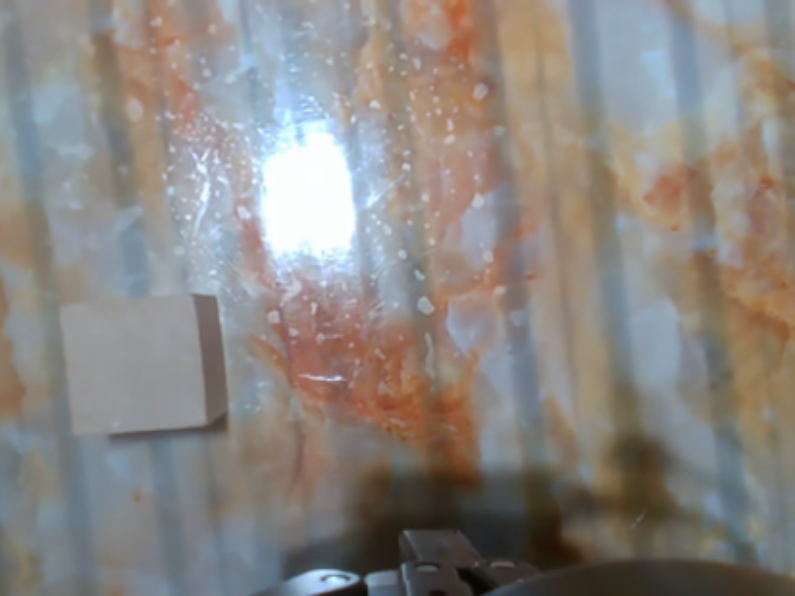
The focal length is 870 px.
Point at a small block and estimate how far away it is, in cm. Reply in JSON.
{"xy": [141, 366], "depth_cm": 37.0}
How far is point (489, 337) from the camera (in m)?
0.421
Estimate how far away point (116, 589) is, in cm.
43.5
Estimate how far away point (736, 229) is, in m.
0.414
